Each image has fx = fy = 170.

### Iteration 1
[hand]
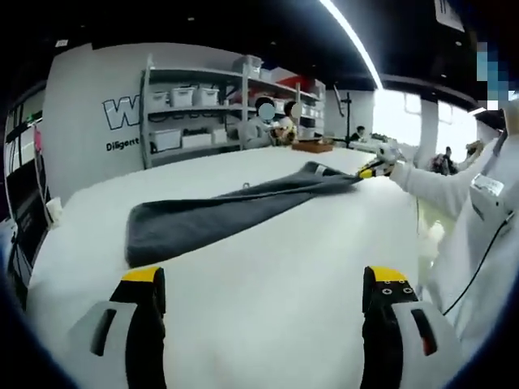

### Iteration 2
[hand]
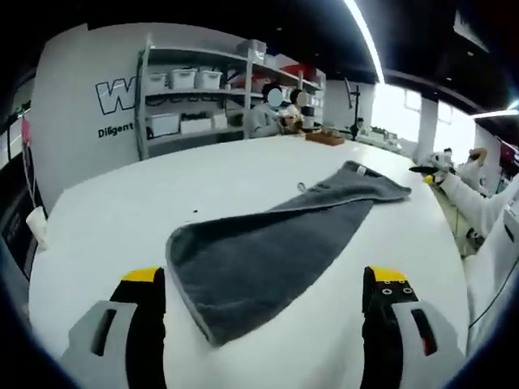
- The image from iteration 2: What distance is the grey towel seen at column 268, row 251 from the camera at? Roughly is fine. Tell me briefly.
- Looks like 24 cm.
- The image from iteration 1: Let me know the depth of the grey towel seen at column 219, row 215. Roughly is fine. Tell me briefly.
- Close to 36 cm.
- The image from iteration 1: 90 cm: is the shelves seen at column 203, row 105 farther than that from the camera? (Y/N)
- Y
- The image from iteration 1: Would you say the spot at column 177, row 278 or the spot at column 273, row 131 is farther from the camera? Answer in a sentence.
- It would be the spot at column 273, row 131.
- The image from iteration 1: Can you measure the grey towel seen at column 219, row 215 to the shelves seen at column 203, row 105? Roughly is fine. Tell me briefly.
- Just about 211 cm.
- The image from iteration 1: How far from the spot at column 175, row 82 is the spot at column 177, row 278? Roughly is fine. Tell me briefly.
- Best guess: 285 cm.
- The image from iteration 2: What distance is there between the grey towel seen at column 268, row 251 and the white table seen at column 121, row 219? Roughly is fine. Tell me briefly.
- Best guess: 33 cm.
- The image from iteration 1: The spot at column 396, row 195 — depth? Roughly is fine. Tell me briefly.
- Estimated at 49 cm.
